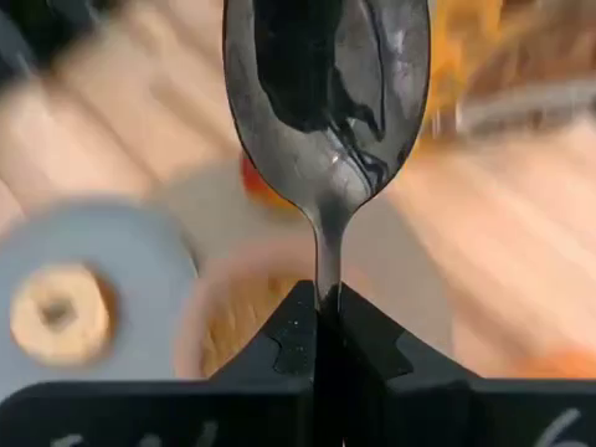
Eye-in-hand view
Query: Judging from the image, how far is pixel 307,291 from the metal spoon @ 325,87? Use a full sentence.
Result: In the real scene, pixel 307,291 and the metal spoon @ 325,87 are separated by 47 mm, point to point.
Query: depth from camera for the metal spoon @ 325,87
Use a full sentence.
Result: The metal spoon @ 325,87 has a depth from the camera of 88 mm.
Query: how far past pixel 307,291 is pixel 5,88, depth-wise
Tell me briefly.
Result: Depth-wise, pixel 5,88 exceeds pixel 307,291 by 419 mm.
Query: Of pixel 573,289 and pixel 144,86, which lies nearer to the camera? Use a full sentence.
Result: Comparing how far pixel 573,289 and pixel 144,86 are from the camera, the nearer is pixel 573,289.
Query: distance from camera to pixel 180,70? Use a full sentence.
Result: Seen from the camera, pixel 180,70 lies at a depth of 508 mm.
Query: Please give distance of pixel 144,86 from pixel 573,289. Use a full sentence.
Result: The vector from pixel 144,86 to pixel 573,289 has a length of 533 mm.
